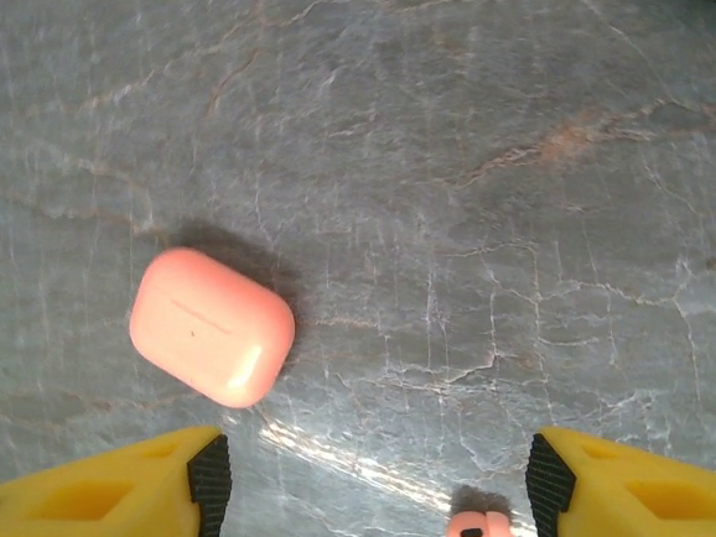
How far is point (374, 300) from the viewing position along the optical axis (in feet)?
0.562

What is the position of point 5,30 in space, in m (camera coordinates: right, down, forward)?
(-0.145, -0.099, 0.204)

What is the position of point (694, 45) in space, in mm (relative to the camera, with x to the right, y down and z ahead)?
(99, -66, 137)

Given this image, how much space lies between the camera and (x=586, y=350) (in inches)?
6.04

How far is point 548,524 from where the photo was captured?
83mm

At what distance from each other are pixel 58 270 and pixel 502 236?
182 millimetres

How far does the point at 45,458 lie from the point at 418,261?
0.191 meters

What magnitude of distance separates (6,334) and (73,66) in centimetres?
12.1

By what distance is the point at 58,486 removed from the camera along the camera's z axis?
0.070m

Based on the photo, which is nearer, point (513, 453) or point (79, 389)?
point (513, 453)

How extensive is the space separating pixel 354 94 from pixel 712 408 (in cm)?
15.3

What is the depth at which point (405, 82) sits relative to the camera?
0.161 metres

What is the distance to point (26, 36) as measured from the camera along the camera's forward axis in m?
0.202

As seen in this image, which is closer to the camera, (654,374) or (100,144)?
(654,374)

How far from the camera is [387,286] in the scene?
0.170 metres

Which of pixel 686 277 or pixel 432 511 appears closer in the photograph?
pixel 686 277

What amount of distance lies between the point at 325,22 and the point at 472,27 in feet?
0.166

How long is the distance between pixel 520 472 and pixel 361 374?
0.210 ft

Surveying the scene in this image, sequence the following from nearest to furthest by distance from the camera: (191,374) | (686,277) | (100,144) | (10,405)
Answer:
(686,277) → (191,374) → (100,144) → (10,405)

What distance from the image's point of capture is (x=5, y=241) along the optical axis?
0.215 m

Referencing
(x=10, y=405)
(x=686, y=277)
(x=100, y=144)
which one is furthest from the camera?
(x=10, y=405)

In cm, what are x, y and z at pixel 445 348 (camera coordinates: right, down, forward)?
(3.0, 2.8, 16.6)

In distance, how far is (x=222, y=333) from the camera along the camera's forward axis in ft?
0.541
